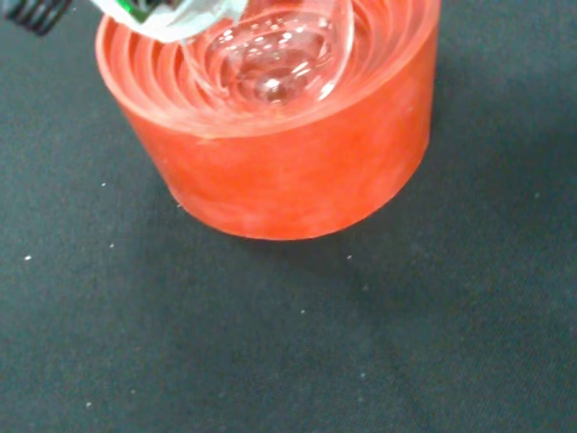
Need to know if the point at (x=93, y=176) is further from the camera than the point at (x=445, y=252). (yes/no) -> yes
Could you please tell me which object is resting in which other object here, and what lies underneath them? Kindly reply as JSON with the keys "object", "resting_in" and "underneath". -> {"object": "clear rounded glass vessel", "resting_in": "red-orange ringed holder", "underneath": "dark surface"}
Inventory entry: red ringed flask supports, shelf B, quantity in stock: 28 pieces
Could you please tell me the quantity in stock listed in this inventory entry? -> The listed quantity in stock is 28 pieces.
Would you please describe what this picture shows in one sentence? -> A clear, rounded glass vessel sits in a red-orange holder with concentric rings on a dark, speckled surface, with part of a white, green and black object at the top left edge.
